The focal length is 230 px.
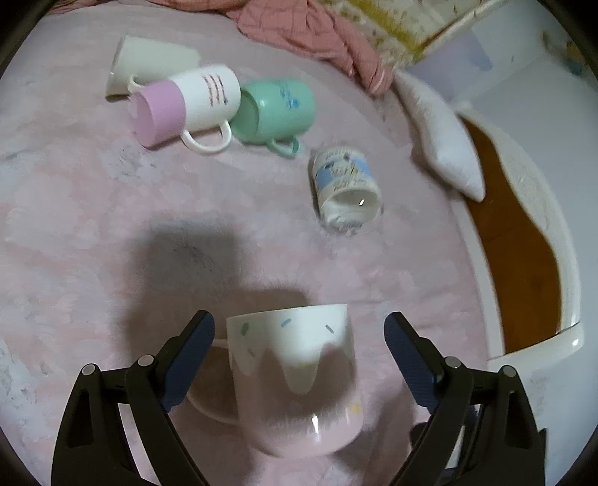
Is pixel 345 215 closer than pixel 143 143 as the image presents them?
No

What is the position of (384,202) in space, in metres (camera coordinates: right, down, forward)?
(0.176, -0.098, 0.451)

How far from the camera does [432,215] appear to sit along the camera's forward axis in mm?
645

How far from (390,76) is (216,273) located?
1167 millimetres

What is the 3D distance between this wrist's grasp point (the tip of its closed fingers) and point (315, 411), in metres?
0.059

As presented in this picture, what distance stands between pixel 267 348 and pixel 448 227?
851mm

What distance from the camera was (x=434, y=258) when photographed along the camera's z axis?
508 millimetres

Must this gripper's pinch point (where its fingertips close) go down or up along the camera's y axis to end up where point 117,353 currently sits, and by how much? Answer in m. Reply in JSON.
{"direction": "down", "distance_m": 0.038}

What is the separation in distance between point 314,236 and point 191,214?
0.146m

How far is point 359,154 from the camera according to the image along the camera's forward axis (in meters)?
0.310

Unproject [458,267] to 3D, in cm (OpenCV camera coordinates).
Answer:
(51.4, 6.0, 61.4)

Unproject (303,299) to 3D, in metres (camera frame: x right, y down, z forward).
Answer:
(0.004, 0.051, 0.230)

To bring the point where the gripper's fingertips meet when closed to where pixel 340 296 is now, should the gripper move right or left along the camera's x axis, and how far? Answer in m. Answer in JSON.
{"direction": "right", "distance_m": 0.048}

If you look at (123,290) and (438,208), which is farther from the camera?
(438,208)

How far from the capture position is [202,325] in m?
0.093

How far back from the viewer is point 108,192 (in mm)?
147

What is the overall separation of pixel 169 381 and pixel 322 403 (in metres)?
0.073

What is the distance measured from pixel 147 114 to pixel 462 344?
0.706 metres

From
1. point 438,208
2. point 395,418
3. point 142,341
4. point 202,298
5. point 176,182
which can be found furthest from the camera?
point 438,208

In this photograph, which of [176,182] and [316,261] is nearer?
[176,182]

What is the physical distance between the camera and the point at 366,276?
31.2cm

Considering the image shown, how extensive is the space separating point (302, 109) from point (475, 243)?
94.5 centimetres

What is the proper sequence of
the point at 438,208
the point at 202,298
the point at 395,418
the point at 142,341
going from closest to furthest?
1. the point at 142,341
2. the point at 202,298
3. the point at 395,418
4. the point at 438,208

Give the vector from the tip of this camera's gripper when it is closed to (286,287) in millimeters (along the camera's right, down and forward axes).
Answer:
(-12, 3, 94)

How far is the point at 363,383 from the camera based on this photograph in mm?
222

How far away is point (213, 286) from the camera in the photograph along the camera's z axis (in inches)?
7.12

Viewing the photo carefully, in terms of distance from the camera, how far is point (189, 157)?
217mm
